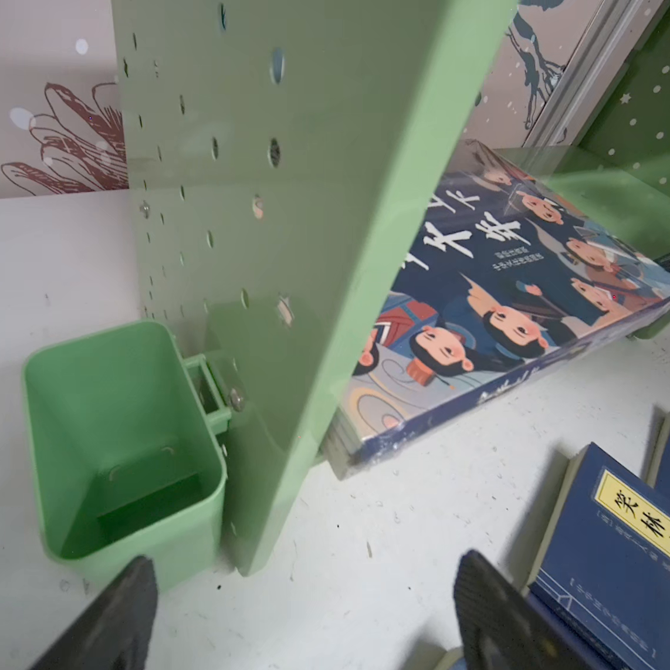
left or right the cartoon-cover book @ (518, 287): right
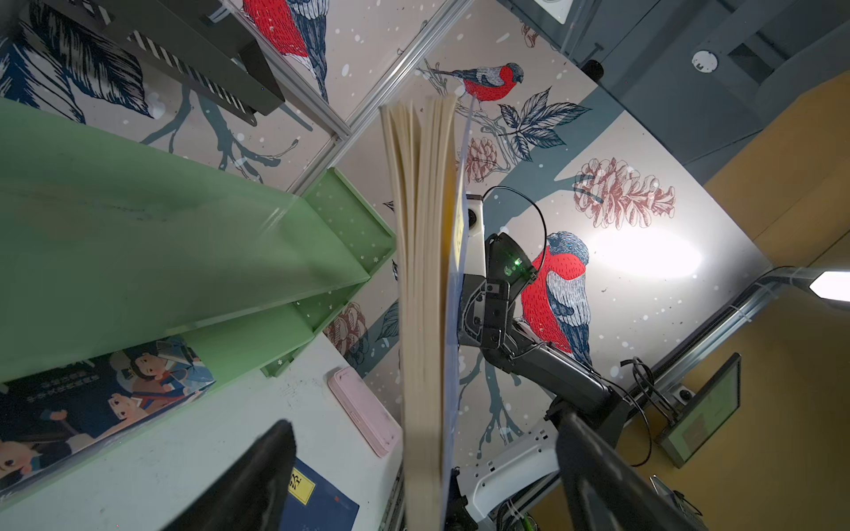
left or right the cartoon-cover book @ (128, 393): left
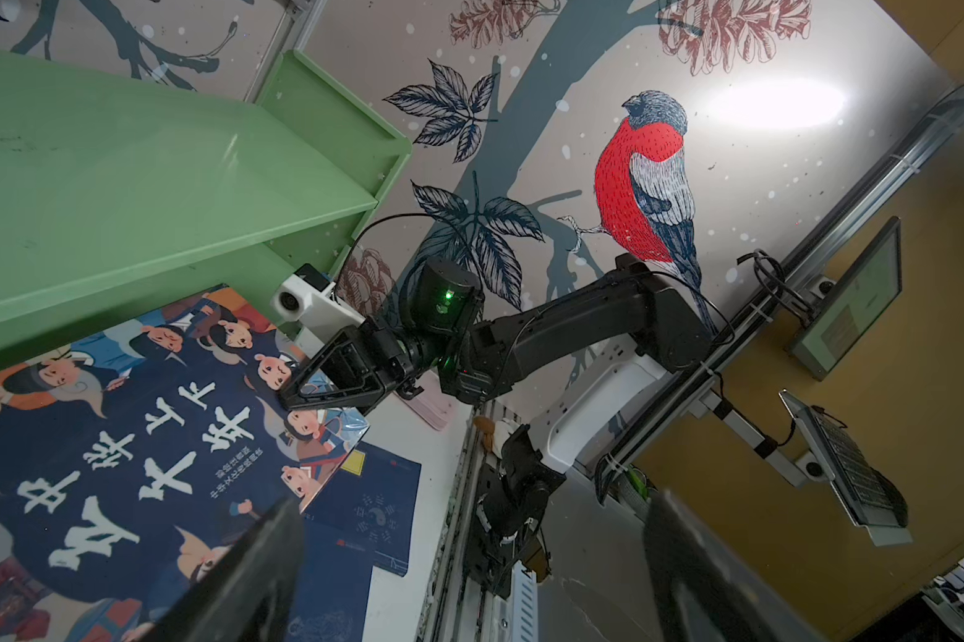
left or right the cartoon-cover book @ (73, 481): left
